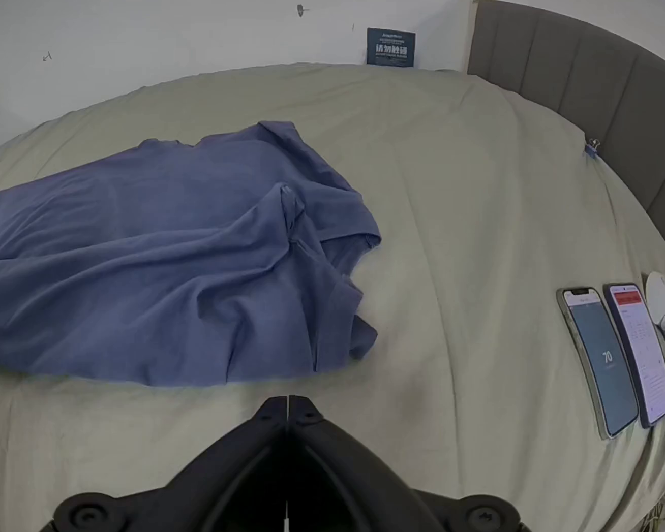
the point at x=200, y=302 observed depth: 16.3 cm
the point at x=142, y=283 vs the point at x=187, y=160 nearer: the point at x=142, y=283
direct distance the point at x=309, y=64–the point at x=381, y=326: 85.6 cm
